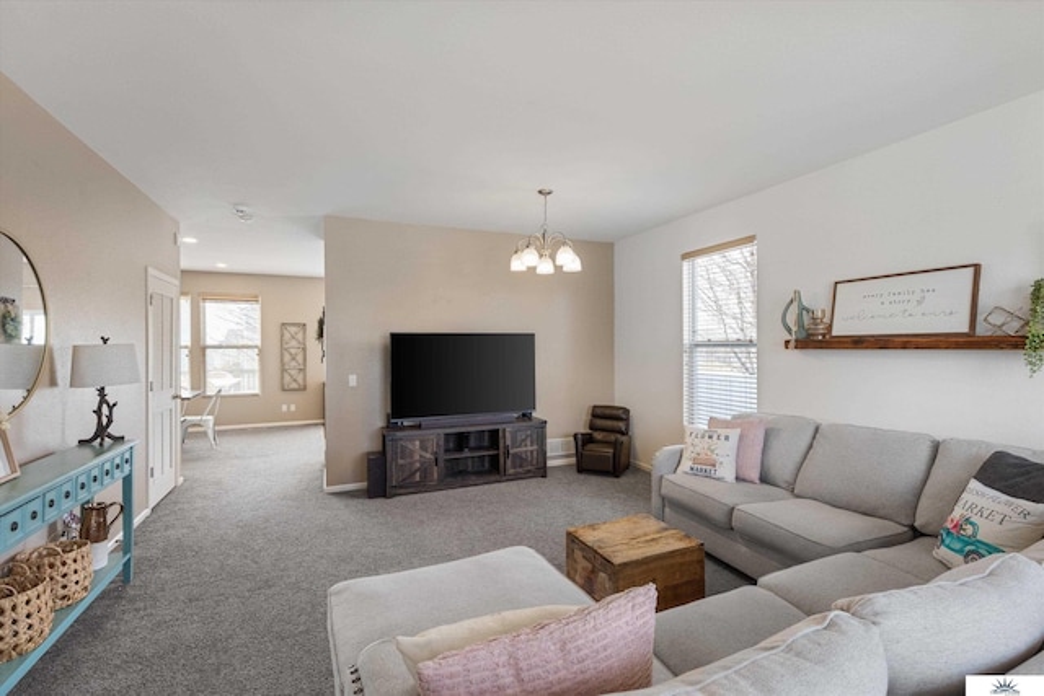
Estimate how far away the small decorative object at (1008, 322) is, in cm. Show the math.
Endpoints: (983, 316), (1026, 330)
Actual span ≈ 23.9 cm
Apparent span = √((1026 − 983)² + (330 − 316)²) = 45 px
Focal length ≈ 480 px
Distance = focal length × actual span / apparent span = 480 × 23.9 / 45 = 254.9 cm
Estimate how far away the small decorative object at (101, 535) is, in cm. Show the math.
Endpoints: (114, 501), (94, 570)
Actual span ≈ 40.1 cm
Apparent span = √((114 − 94)² + (570 − 501)²) = 72 px
Distance = focal length × actual span / apparent span = 480 × 40.1 / 72 = 267.3 cm
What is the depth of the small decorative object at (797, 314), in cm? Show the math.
Endpoints: (801, 291), (789, 338)
Actual span ≈ 35.6 cm
Apparent span = √((801 − 789)² + (338 − 291)²) = 49 px
Distance = focal length × actual span / apparent span = 480 × 35.6 / 49 = 348.7 cm
